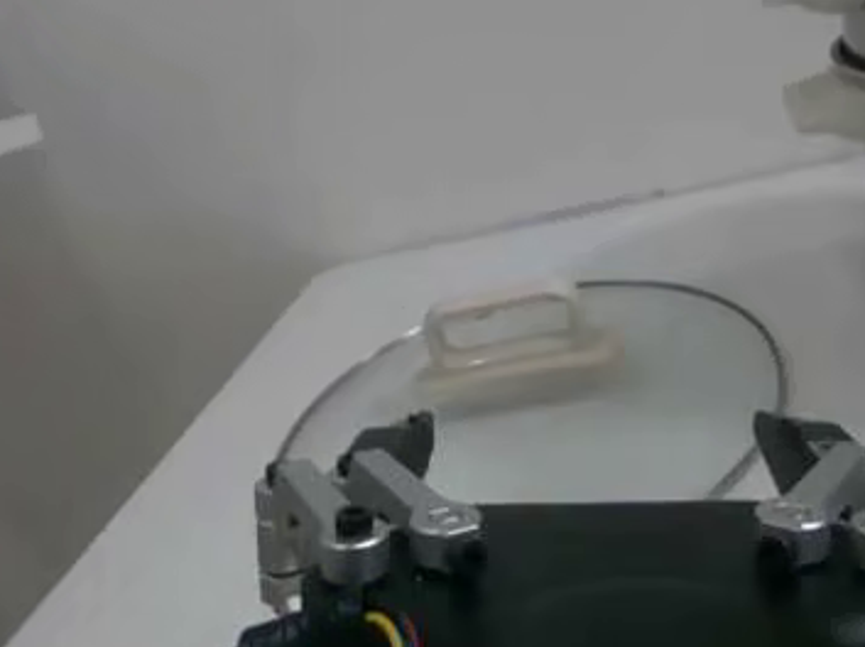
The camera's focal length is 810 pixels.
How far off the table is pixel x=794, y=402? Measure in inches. 0.0
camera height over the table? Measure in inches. 9.3
